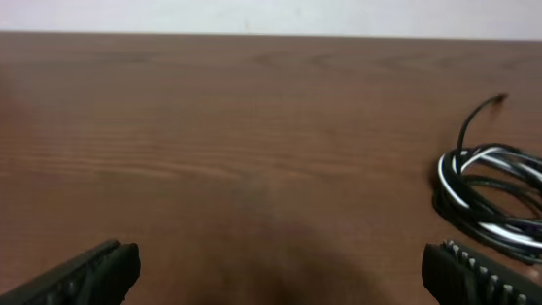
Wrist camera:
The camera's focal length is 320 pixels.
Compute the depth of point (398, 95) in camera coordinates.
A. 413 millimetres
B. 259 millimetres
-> A.
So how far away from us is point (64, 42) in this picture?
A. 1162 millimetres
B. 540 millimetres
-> B.
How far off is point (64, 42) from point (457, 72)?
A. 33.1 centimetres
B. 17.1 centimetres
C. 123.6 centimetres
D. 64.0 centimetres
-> D.
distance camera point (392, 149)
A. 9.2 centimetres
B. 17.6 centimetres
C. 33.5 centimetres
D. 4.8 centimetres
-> C.
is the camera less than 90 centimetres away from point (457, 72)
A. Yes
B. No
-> A.
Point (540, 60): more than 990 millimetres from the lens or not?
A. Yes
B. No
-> B.
